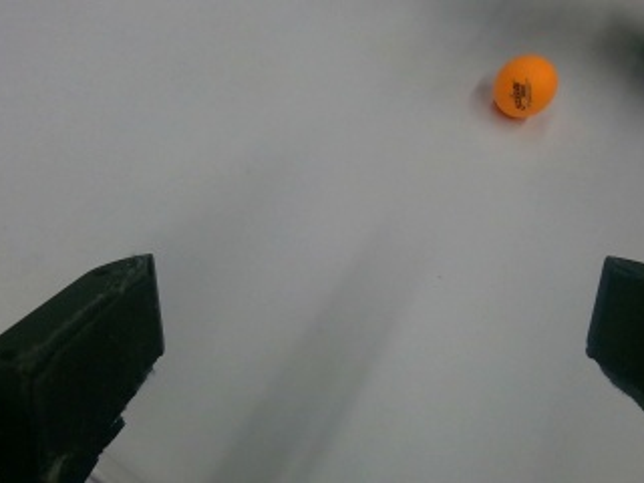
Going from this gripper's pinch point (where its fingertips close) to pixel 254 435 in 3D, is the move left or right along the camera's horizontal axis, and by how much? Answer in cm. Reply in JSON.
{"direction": "left", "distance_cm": 4.4}

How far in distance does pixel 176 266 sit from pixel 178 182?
55 millimetres

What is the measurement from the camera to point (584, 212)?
0.897 feet

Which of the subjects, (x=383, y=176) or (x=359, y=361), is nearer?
(x=359, y=361)

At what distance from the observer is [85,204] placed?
246mm

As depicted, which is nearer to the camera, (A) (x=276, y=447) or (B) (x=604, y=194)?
(A) (x=276, y=447)

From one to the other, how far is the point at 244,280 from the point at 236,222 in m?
0.036

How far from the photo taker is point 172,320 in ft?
0.719

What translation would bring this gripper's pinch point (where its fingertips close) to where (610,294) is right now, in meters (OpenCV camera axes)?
(0.041, 0.002, -0.033)

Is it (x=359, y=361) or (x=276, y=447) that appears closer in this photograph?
(x=276, y=447)

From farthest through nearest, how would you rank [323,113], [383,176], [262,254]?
[323,113]
[383,176]
[262,254]

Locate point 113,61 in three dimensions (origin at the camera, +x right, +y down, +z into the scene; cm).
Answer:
(-14.1, -12.2, 29.8)

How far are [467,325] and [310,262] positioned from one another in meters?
0.091

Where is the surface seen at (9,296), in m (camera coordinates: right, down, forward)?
(-0.154, 0.027, 0.218)

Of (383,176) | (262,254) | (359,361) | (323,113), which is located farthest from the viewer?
(323,113)

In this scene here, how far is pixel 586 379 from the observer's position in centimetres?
22.3

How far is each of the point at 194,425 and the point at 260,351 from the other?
0.044 meters

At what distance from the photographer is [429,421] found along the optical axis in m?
0.207

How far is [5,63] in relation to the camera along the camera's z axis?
28.8 cm

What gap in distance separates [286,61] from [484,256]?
193 millimetres

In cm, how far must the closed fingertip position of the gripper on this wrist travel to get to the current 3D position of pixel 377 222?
14.5

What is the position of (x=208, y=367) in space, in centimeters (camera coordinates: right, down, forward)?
(-5.4, 6.0, 21.0)

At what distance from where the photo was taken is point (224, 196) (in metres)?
0.256

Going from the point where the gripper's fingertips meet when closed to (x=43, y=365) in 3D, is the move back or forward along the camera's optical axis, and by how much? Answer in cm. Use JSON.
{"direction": "back", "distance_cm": 5.7}

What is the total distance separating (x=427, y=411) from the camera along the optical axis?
20.9 cm

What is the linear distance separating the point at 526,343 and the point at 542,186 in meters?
0.110

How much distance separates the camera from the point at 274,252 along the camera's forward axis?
241 millimetres
